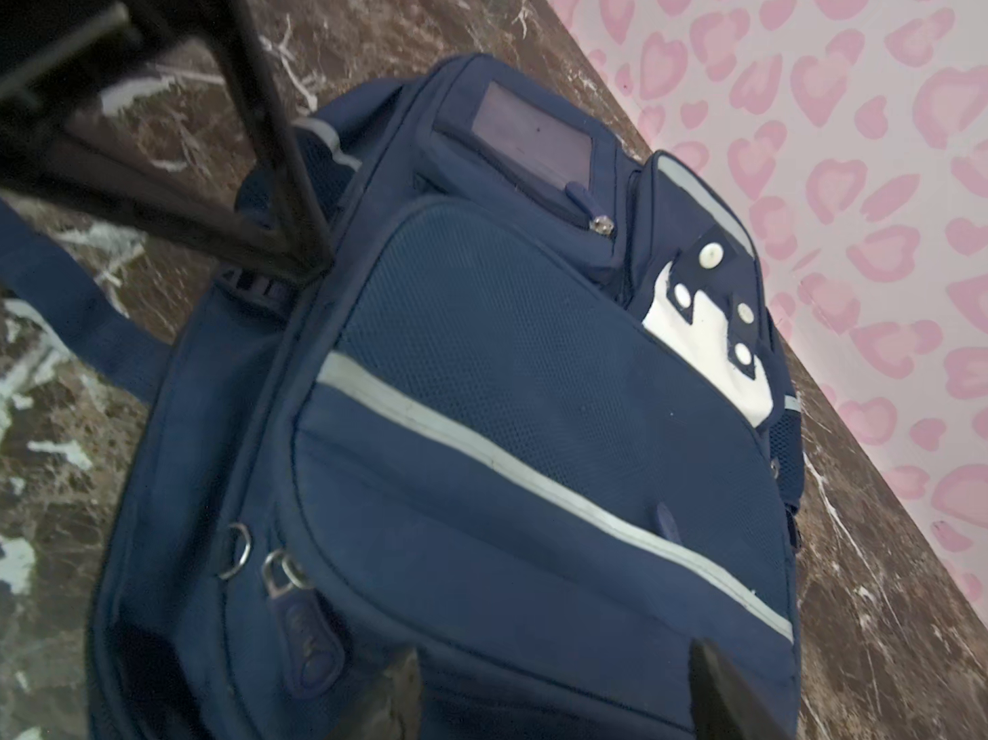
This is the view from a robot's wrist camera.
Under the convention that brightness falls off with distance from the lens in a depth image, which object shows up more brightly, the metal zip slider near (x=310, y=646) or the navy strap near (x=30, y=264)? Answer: the metal zip slider
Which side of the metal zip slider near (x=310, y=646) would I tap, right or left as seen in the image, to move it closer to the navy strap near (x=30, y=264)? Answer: right
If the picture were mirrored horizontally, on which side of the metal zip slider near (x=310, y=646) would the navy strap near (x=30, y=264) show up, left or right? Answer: right
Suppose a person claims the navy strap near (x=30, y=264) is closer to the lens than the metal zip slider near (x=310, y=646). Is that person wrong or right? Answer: wrong
